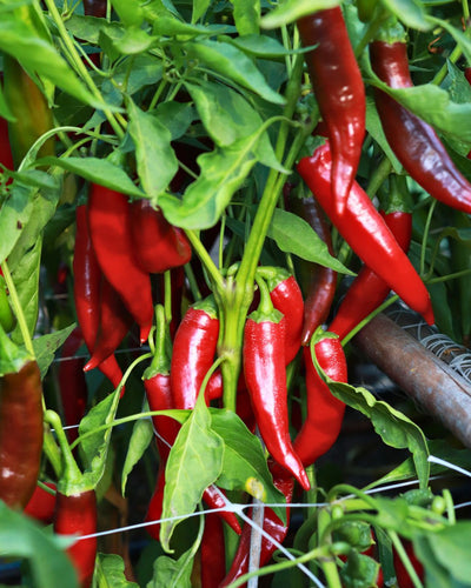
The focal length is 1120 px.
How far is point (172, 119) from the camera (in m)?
0.729
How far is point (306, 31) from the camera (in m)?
0.655
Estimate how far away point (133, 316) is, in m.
0.820
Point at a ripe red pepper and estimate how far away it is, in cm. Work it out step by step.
Location: (269, 383)
Opposite edges: (259, 280), (304, 487)
Size in pixels = √((304 − 259)² + (487 − 280)²) = 212 px
Real size ≈ 14.7 cm
Depth = focal length × real size / size in pixels = 1120 × 14.7 / 212 = 77.7 cm
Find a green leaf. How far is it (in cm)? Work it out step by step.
Location: (190, 468)
Opposite edges: (165, 550), (203, 395)
Size in pixels = √((203 − 165)² + (550 − 395)²) = 160 px
Real size ≈ 10.4 cm
Depth = focal length × real size / size in pixels = 1120 × 10.4 / 160 = 72.8 cm
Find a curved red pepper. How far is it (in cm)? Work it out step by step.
Location: (337, 93)
Opposite edges: (325, 11), (342, 211)
Size in pixels = √((342 − 325)² + (211 − 11)²) = 201 px
Real size ≈ 12.0 cm
Depth = focal length × real size / size in pixels = 1120 × 12.0 / 201 = 66.9 cm
